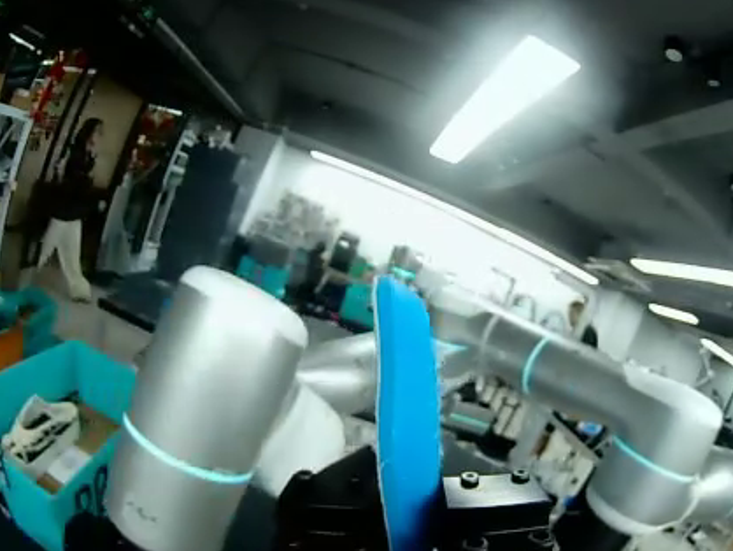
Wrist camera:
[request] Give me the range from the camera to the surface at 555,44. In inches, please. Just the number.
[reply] 52.3
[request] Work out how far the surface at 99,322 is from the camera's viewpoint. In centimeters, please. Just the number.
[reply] 161.9
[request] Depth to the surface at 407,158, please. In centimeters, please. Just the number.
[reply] 480.1
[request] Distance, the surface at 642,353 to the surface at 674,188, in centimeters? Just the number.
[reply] 340.4
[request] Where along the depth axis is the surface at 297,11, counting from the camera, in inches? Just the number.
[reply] 109.0
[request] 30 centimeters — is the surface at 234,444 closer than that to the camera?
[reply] Yes.
